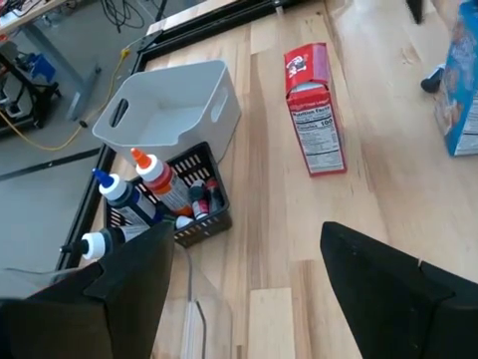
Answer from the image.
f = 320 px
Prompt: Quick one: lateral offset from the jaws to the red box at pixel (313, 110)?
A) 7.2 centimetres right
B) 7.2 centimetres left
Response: A

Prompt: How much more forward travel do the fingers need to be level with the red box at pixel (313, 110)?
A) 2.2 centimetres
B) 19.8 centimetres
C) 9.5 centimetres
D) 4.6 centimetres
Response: B

